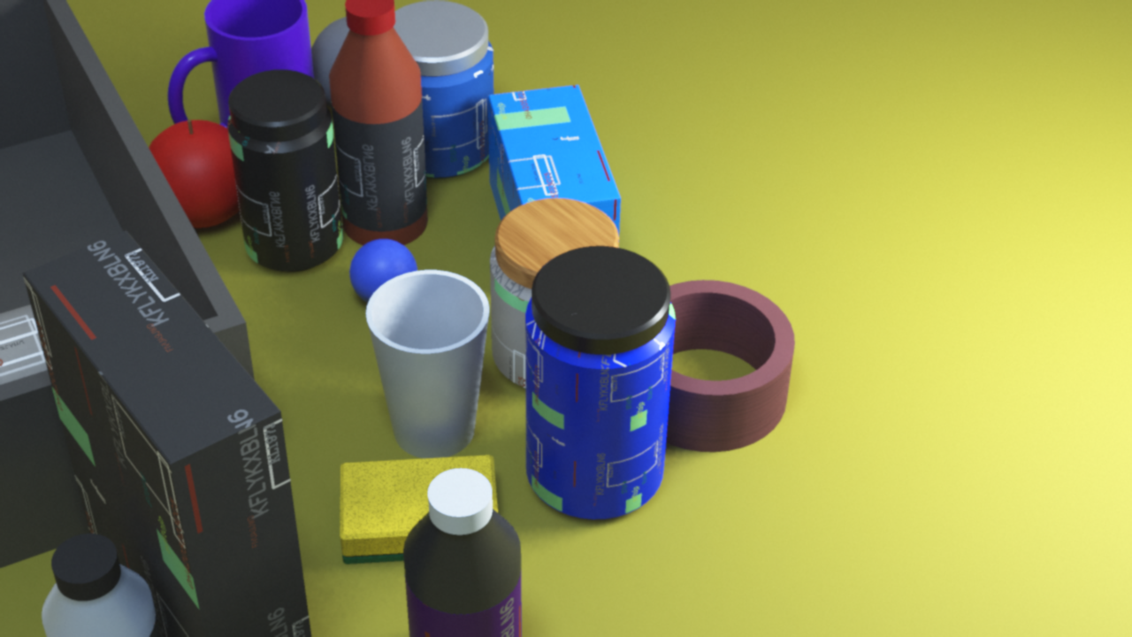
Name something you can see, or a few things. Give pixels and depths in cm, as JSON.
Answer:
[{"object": "jar", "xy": [285, 170], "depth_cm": 109.3}, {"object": "bottle", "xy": [462, 564], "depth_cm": 84.1}]

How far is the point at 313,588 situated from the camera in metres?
0.968

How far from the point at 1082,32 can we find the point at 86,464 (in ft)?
2.785

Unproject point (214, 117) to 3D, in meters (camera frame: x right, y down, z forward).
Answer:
(-0.253, -0.145, 1.279)

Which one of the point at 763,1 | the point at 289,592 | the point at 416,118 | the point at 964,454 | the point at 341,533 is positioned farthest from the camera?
the point at 763,1

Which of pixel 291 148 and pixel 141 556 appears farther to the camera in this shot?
pixel 291 148

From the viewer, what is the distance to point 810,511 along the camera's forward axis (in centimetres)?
101.3

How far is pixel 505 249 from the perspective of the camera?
1028 millimetres

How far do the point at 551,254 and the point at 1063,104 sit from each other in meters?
0.482

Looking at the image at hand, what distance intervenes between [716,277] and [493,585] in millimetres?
372

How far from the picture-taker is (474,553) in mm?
841

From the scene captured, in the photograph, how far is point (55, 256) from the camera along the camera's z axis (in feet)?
3.810

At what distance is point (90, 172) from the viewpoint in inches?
48.27

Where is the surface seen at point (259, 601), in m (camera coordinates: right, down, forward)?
(-0.147, 0.135, 0.851)

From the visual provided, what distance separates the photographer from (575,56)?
134.2cm

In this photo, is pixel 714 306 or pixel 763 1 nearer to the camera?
pixel 714 306

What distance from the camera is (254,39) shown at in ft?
3.797

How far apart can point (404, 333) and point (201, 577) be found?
0.255 meters
